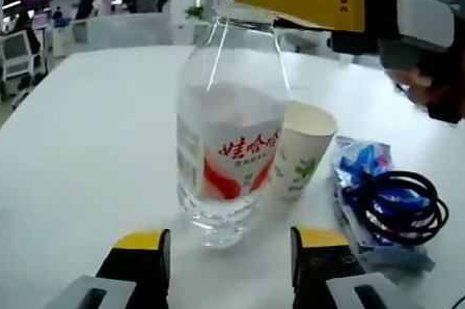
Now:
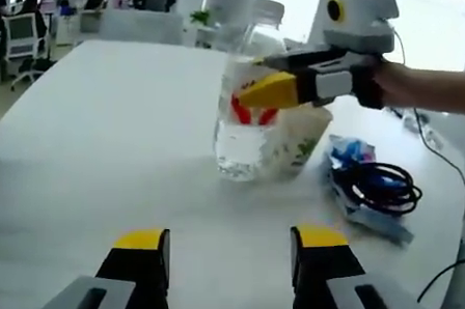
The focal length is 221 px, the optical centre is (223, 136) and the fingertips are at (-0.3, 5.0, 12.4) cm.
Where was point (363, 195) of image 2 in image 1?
[379, 221]
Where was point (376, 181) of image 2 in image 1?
[393, 199]
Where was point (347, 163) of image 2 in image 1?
[358, 177]
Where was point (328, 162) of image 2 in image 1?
[335, 177]
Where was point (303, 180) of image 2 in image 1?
[305, 206]
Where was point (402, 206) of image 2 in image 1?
[423, 232]
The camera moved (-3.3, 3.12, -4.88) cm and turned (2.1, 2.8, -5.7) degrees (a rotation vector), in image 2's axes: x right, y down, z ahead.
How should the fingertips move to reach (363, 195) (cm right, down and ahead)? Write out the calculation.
Match in image 1: (379, 221)
Lens distortion: too large to triangulate
Estimated depth ≈ 21.2 cm
Right of the camera ≈ 16.3 cm
Down from the camera ≈ 6.9 cm
From the fingertips = (right, down, depth) - fingertips = (16.3, 6.9, 21.2) - (-0.3, 5.0, 12.4) = (16.6, 1.9, 8.8) cm
Between the fingers? no
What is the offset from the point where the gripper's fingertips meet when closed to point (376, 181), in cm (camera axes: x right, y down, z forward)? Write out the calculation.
Match in image 1: (393, 199)
Lens distortion: too large to triangulate
Estimated depth ≈ 22.6 cm
Right of the camera ≈ 19.4 cm
Down from the camera ≈ 5.7 cm
From the fingertips = (right, down, depth) - fingertips = (19.4, 5.7, 22.6) - (-0.3, 5.0, 12.4) = (19.7, 0.7, 10.2) cm
Between the fingers? no
